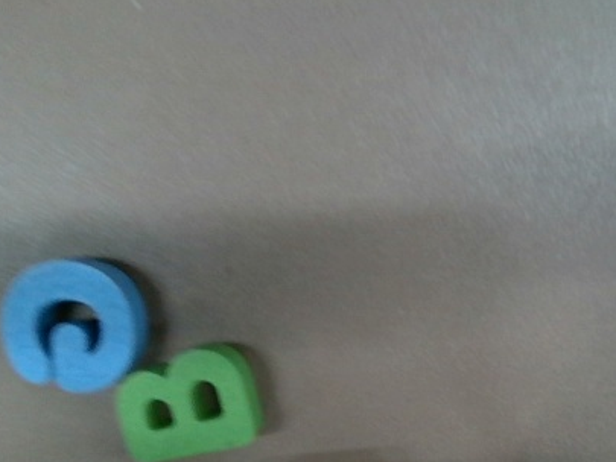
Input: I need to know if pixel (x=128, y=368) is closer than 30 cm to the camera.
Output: yes
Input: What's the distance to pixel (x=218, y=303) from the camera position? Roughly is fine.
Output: roughly 14 cm
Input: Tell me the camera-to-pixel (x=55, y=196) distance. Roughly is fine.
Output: roughly 15 cm
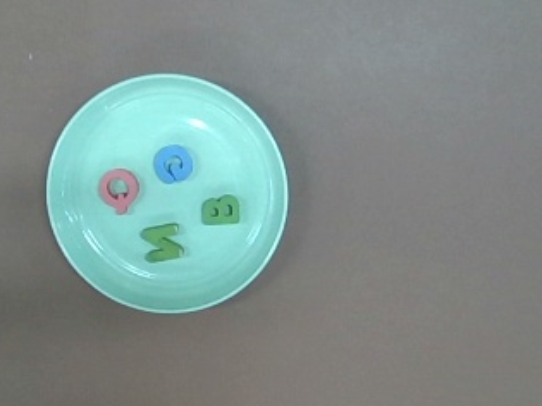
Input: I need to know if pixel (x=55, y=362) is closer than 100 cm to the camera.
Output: yes
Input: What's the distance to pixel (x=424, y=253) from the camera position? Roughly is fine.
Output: roughly 58 cm
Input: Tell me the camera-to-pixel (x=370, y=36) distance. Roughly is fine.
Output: roughly 56 cm
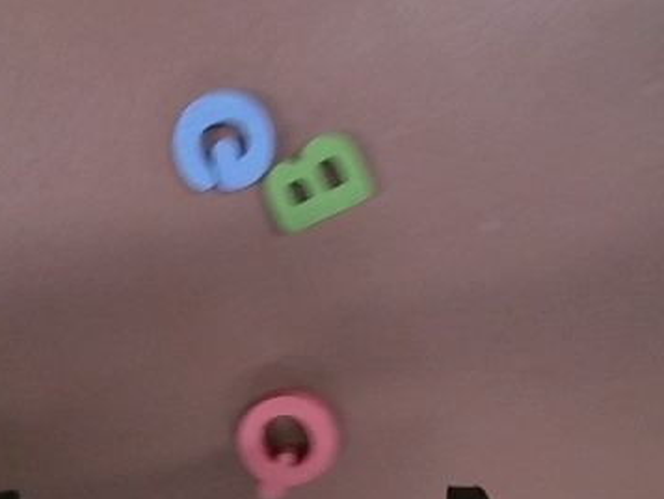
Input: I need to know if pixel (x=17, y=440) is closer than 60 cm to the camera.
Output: yes
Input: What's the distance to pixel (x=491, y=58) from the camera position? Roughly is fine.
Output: roughly 23 cm
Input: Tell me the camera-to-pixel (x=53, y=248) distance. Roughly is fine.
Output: roughly 24 cm
